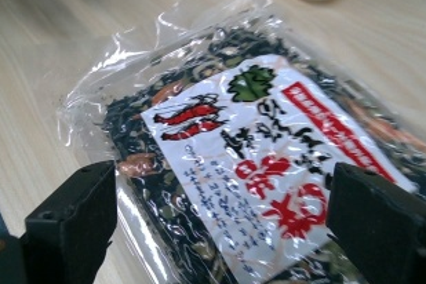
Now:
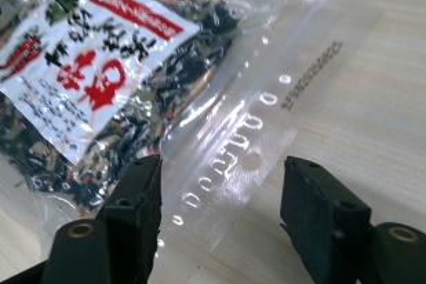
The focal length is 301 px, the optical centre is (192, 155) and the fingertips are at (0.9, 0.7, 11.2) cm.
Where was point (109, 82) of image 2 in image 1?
[307, 211]
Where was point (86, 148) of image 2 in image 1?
[264, 279]
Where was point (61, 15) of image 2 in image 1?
[248, 97]
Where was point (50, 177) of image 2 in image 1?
out of view
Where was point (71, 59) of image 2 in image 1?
[257, 157]
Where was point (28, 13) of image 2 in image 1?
[205, 73]
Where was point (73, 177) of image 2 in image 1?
out of view
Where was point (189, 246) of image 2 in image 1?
out of view
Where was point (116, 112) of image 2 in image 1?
[310, 252]
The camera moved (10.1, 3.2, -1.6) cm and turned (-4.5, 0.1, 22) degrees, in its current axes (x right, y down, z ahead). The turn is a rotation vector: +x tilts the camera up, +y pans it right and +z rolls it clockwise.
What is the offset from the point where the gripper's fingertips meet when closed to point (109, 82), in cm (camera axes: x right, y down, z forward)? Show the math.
Same point in image 1: (307, 211)
Lens distortion: small
With the camera's turn undone = (307, 211) rotated by (4.5, -0.1, -22) degrees = (314, 141)
Shift in x = 314 - 109 = 205 px
Pixels from centre = 314 - 192 = 122 px
Depth = (focal length · move right - pixels from centre · move ahead) / shift = (301 · 10.1 - 122 · (-1.6)) / 205 = (3040.1 - (-195.2)) / 205 = 3235.3 / 205 = 15.8 cm
Right of the camera = (x - centre x) · depth / focal length = (109 - 192) · 15.8 / 301 = -4.4 cm
Down from the camera = (y - centre y) · depth / focal length = (82 - 155) · 15.8 / 301 = -3.8 cm
Offset = (right, down, depth) - fingertips = (-4.4, -3.8, 15.8) - (0.9, 0.7, 11.2) = (-5.3, -4.5, 4.6) cm
Between the fingers? no
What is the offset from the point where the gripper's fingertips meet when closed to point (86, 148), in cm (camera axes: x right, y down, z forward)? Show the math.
Same point in image 1: (264, 279)
Lens distortion: small
With the camera's turn undone = (264, 279) rotated by (4.5, -0.1, -22) degrees = (297, 218)
Shift in x = 297 - 86 = 211 px
Pixels from centre = 297 - 192 = 105 px
Depth = (focal length · move right - pixels from centre · move ahead) / shift = (301 · 10.1 - 105 · (-1.6)) / 211 = (3040.1 - (-168)) / 211 = 3208.1 / 211 = 15.2 cm
Right of the camera = (x - centre x) · depth / focal length = (86 - 192) · 15.2 / 301 = -5.4 cm
Down from the camera = (y - centre y) · depth / focal length = (148 - 155) · 15.2 / 301 = -0.4 cm
Offset = (right, down, depth) - fingertips = (-5.4, -0.4, 15.2) - (0.9, 0.7, 11.2) = (-6.3, -1.1, 4.0) cm
Between the fingers? no
